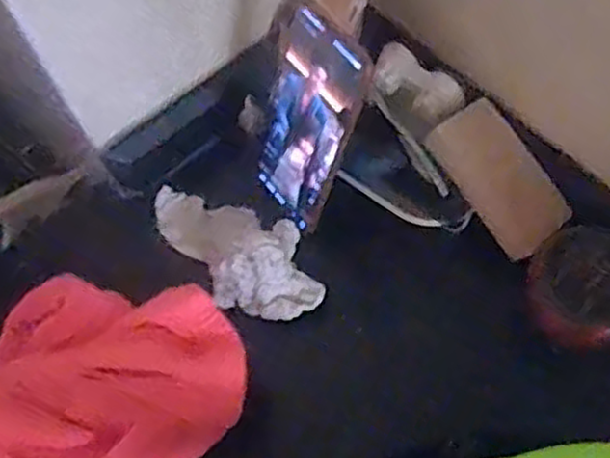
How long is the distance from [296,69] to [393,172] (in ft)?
0.34

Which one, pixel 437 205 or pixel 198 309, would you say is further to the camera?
pixel 437 205

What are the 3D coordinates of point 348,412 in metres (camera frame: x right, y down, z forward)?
(0.031, 0.130, 0.507)

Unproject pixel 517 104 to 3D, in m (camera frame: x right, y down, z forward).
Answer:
(0.161, -0.094, 0.541)

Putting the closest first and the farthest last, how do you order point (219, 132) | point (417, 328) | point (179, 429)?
point (179, 429), point (417, 328), point (219, 132)

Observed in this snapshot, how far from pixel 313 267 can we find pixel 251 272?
0.154 feet

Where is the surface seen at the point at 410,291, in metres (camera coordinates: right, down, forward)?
(0.079, 0.046, 0.533)

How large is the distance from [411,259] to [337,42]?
16.2 centimetres

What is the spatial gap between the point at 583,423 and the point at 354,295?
19.0 centimetres

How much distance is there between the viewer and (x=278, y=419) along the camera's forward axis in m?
0.52

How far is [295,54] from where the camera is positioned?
532mm

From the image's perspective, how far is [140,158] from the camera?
609 millimetres

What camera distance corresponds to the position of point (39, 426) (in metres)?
0.47

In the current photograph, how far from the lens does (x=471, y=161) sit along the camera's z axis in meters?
0.56

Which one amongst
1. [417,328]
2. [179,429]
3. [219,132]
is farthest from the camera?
[219,132]

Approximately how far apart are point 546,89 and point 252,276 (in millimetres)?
255

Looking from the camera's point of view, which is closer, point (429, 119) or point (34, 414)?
point (34, 414)

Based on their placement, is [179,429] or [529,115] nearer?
[179,429]

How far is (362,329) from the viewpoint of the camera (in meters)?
0.53

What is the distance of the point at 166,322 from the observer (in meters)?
0.49

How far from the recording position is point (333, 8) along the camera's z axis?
0.58 meters

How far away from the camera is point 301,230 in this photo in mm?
572

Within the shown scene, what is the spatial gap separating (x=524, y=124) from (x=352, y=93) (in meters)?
0.14
